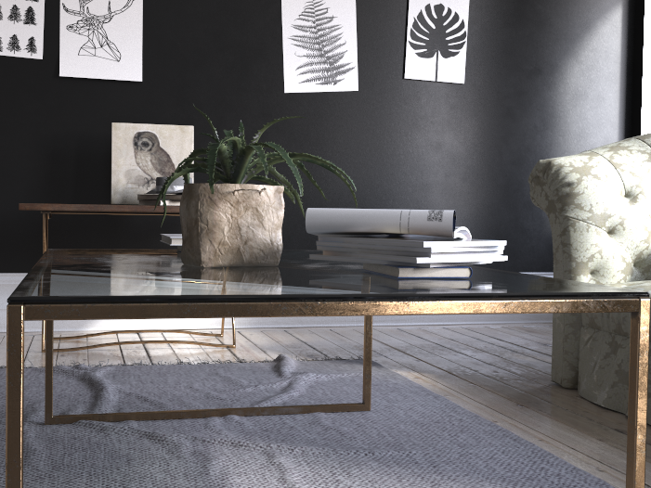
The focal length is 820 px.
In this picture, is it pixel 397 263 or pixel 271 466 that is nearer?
pixel 397 263

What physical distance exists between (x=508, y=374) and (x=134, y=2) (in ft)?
9.44

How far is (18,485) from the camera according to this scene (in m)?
1.20

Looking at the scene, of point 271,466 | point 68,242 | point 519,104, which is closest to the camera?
point 271,466

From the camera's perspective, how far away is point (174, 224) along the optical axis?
4.74 m

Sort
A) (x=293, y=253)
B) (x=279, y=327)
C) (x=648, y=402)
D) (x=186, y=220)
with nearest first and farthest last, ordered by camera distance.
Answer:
1. (x=186, y=220)
2. (x=293, y=253)
3. (x=648, y=402)
4. (x=279, y=327)

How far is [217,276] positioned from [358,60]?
11.8 feet

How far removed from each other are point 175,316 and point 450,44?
168 inches

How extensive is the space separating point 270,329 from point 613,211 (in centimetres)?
216

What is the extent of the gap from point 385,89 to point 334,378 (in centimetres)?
226

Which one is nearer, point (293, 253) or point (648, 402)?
point (293, 253)

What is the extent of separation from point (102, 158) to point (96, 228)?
15.8 inches

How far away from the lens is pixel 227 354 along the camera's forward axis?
3.96 m

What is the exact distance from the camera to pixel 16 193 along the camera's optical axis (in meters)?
4.48

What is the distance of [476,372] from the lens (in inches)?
145

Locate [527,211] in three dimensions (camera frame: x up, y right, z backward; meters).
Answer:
(0.21, 1.30, -5.40)

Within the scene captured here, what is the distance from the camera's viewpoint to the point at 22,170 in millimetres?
4487

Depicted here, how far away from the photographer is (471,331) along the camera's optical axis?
495cm

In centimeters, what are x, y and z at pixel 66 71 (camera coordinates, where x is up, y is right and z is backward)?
(96, -144, -451)

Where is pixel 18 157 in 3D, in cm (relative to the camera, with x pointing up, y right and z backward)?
(48, -170, -447)

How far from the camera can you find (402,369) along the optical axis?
3.69 meters

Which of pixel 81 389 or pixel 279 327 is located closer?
pixel 81 389

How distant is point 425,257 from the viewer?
1629 mm
